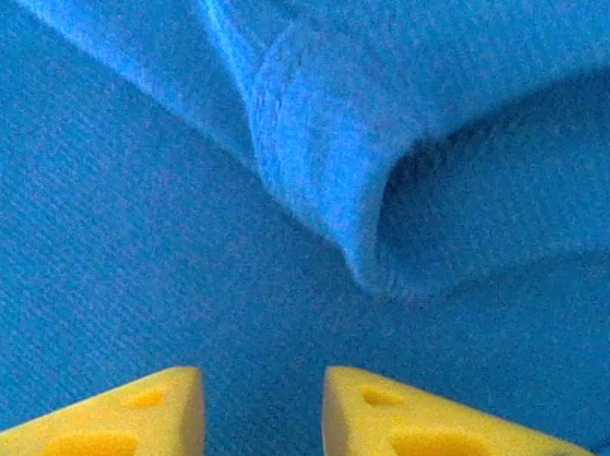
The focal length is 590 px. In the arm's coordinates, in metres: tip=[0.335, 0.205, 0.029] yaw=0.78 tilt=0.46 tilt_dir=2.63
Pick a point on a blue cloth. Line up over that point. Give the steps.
Blue cloth: at (74, 39)
Spot straight below the gripper: (271, 372)
Offset right in the image ≈ -0.034 m
Offset up in the image ≈ 0.061 m
Image right, in the arm's axes = (cos(yaw), sin(yaw)) = (cos(0.78), sin(0.78)) = (0.711, 0.703)
Image up, in the arm's axes = (-sin(yaw), cos(yaw)) = (-0.703, 0.711)
Move = offset right · image right + offset up · image up = -0.034 · (0.711, 0.703) + 0.061 · (-0.703, 0.711) = (-0.067, 0.019) m
New position = tip + move = (0.335, 0.205) + (-0.067, 0.019) = (0.268, 0.224) m
Distance to move = √((-0.067)² + 0.019²) = 0.070 m
Lined up already (within 0.02 m)? 0.070 ≥ 0.02, so no
